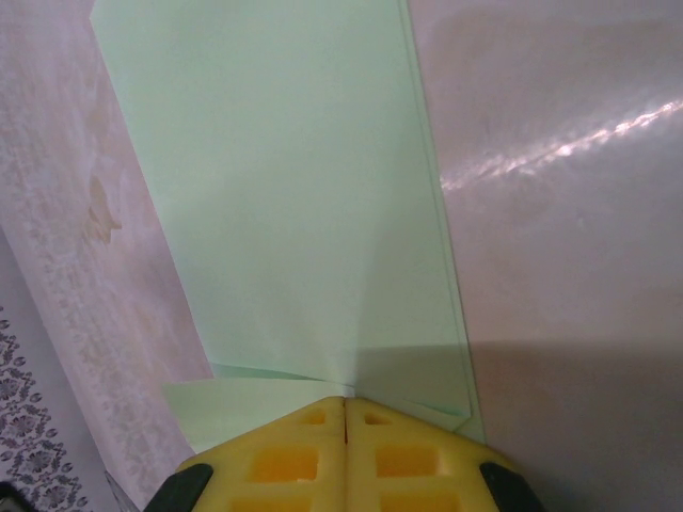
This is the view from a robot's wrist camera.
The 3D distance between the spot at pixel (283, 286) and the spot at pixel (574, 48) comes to 7.2 centimeters.
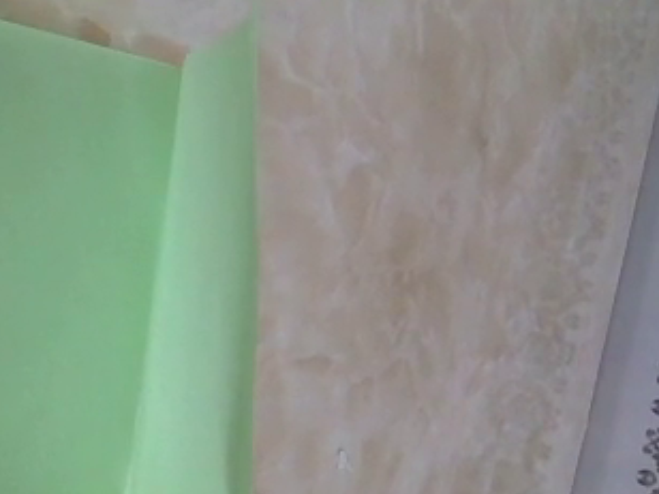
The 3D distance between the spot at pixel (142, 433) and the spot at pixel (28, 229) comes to 5.3 centimeters.
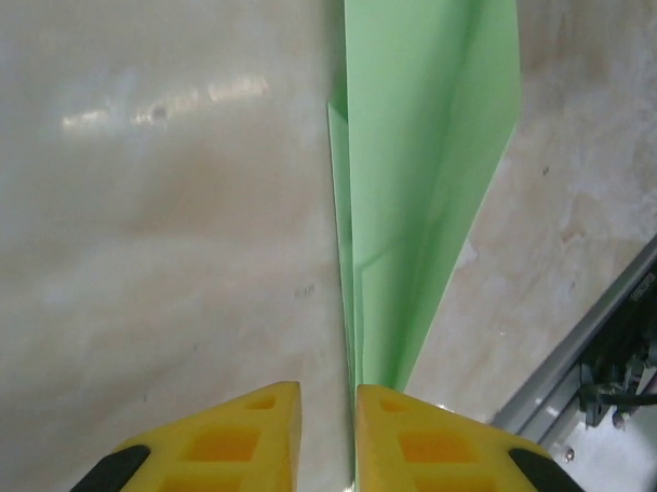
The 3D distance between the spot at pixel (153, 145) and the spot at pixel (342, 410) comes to 10.5 centimeters.
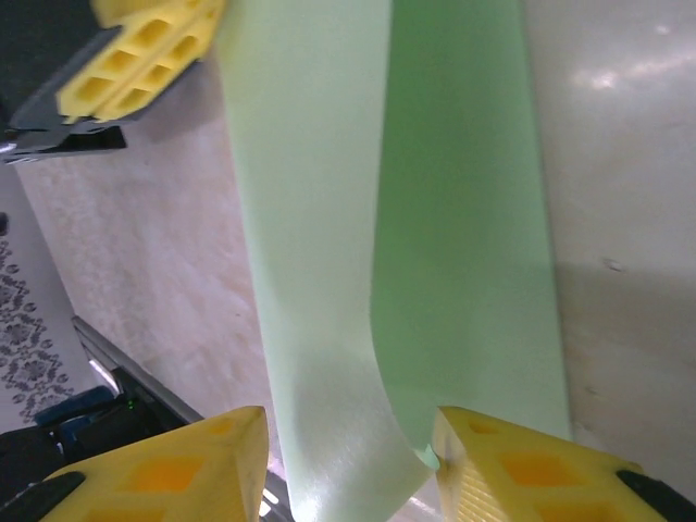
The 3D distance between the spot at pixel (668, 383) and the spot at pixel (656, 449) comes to 1.6 centimeters.
